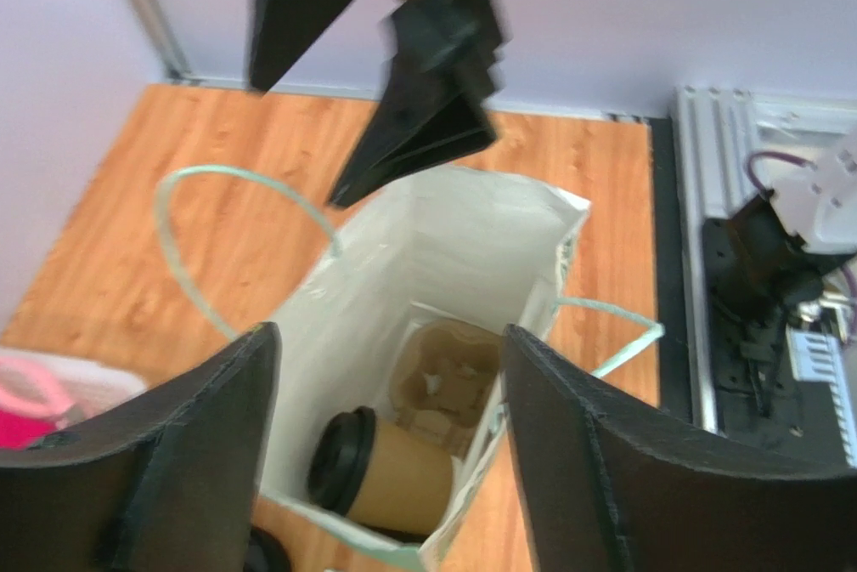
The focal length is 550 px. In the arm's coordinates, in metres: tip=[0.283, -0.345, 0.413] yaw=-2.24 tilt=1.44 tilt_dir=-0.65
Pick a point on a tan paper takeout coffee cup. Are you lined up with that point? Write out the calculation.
Tan paper takeout coffee cup: at (401, 477)
Going straight down, the gripper lands at: (434, 513)
Gap right in the image ≈ -0.021 m
Gap up in the image ≈ 0.020 m
Image right, in the arm's axes = (cos(yaw), sin(yaw)) = (cos(-2.24), sin(-2.24)) = (-0.620, -0.784)
Image up, in the arm's axes = (-sin(yaw), cos(yaw)) = (0.784, -0.620)
Move = gap right * image right + gap up * image up = -0.021 * (-0.620, -0.784) + 0.020 * (0.784, -0.620) = (0.029, 0.004) m
Goal = tip + move = (0.283, -0.345) + (0.029, 0.004) = (0.312, -0.341) m
Distance to move = sqrt(0.029^2 + 0.004^2) = 0.029 m
Lined up (within 0.02 m)? 0.029 >= 0.02, so no
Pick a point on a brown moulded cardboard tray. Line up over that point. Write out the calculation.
Brown moulded cardboard tray: at (451, 379)
Going straight down, the gripper lands at: (434, 513)
Gap right in the image ≈ 0.017 m
Gap up in the image ≈ 0.119 m
Image right, in the arm's axes = (cos(yaw), sin(yaw)) = (cos(-2.24), sin(-2.24)) = (-0.620, -0.784)
Image up, in the arm's axes = (-sin(yaw), cos(yaw)) = (0.784, -0.620)
Move = gap right * image right + gap up * image up = 0.017 * (-0.620, -0.784) + 0.119 * (0.784, -0.620) = (0.083, -0.087) m
Goal = tip + move = (0.283, -0.345) + (0.083, -0.087) = (0.366, -0.432) m
Distance to move = sqrt(0.083^2 + (-0.087)^2) = 0.120 m
Lined up to begin with (within 0.02 m)? 0.120 >= 0.02, so no
